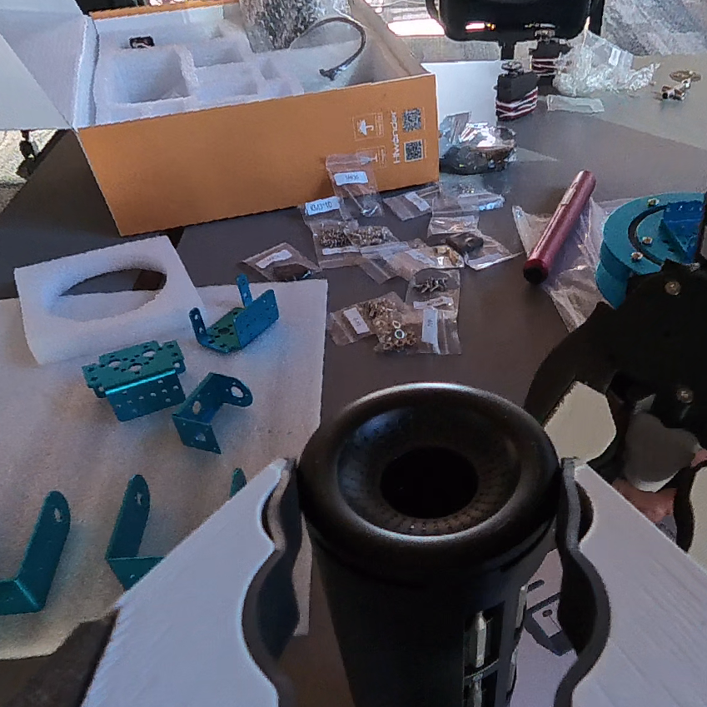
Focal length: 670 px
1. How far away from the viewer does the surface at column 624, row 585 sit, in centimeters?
About 8.8 centimeters from the camera.
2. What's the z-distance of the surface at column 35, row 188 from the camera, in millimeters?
About 744 millimeters from the camera.
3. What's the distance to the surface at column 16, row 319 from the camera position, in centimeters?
I'd say 54.5 centimeters.
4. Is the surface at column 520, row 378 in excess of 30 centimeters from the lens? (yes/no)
yes
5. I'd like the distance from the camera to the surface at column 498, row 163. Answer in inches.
Roughly 26.8 inches from the viewpoint.
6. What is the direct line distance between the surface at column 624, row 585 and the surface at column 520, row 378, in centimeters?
Estimated: 36.2 centimeters.
